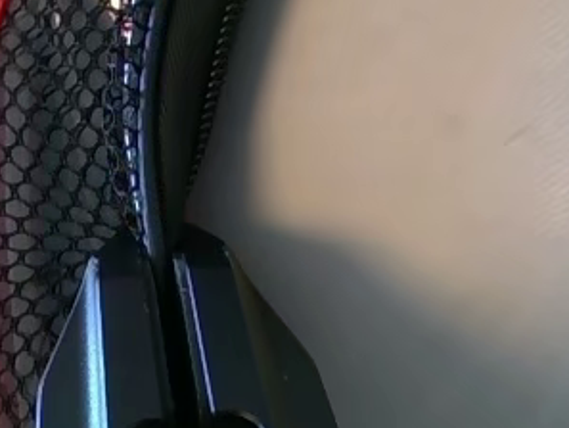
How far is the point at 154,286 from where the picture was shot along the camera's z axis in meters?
0.108

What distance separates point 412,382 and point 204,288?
0.038 m

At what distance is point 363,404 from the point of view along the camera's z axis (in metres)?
0.125

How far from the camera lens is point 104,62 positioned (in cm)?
12.0

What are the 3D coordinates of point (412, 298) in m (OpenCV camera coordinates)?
(0.019, 0.013, 0.120)

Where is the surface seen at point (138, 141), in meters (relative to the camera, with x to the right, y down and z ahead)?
(-0.022, -0.011, 0.114)

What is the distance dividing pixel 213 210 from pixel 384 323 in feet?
0.120

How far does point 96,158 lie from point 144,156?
13 mm

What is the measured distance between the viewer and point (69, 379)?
0.302 ft

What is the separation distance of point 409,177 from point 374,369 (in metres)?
0.031

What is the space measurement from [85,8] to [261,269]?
0.054m

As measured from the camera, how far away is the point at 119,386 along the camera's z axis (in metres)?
0.089

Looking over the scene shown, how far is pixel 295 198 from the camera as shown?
130 millimetres

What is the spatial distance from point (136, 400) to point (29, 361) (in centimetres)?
4.8

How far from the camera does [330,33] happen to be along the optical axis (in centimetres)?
12.6

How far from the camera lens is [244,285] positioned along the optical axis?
0.107 m

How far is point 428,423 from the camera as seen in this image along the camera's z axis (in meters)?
0.120

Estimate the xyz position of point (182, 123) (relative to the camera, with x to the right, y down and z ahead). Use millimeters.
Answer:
(-16, -14, 119)
